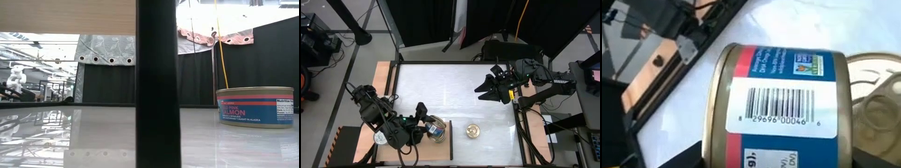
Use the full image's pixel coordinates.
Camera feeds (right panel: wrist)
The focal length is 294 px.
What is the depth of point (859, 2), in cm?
50.0
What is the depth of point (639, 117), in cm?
87.3
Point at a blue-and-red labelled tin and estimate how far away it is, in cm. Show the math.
Position in the image: (780, 140)
Edges: (704, 144), (851, 150)
Apparent size = sqrt((851 - 704)^2 + (150 - 144)^2) = 147 px
Physical size: about 4.4 cm
Depth = focal length * physical size / apparent size = 294 * 4.4 / 147 = 8.8 cm
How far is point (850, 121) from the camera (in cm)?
8.8
